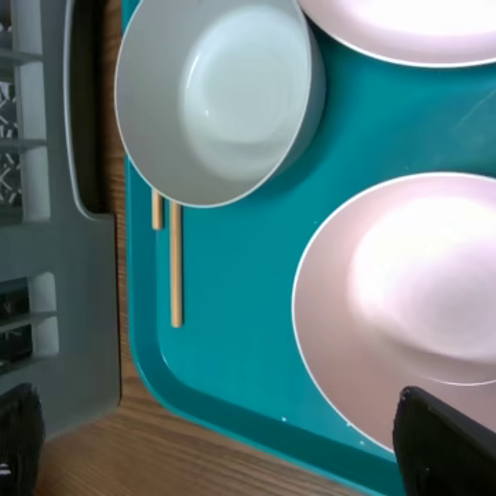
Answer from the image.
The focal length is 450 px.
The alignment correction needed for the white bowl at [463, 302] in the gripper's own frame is 0.113 m right and 0.037 m down.
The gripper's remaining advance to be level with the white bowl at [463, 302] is 0.104 m.
